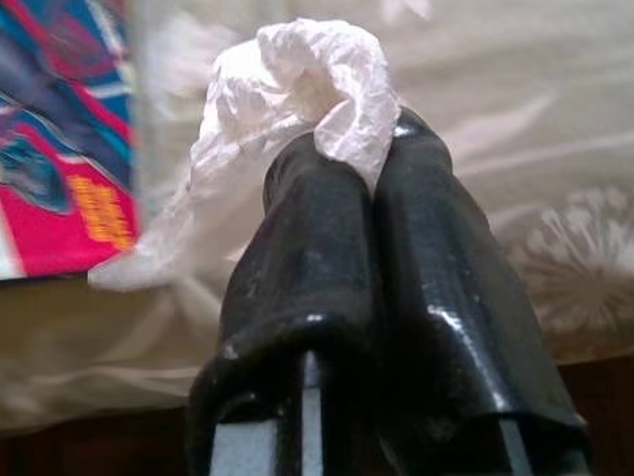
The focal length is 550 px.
How far is the spot at pixel <3, 198> from where the picture was taken? Round it. Write numbers in words.

nine inches

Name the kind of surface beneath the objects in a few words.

A pale, shiny patterned covering

Please tell me whether the spot at pixel <145, 39> or the spot at pixel <246, 107> is farther from the camera.

the spot at pixel <145, 39>

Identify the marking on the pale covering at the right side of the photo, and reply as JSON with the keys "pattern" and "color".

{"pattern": "dandelion-like floral burst", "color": "whitish"}

Report the depth value at the spot at pixel <2, 16>. Round it. Write numbers in words.

nine inches

Identify the one closer to the camera: the spot at pixel <596, 70> or the crumpled tissue at <300, 87>.

the crumpled tissue at <300, 87>

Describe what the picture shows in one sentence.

Two black gripper fingers are at a crumpled white tissue above a pale, shiny covered surface, with part of a colourful printed item at the left edge.

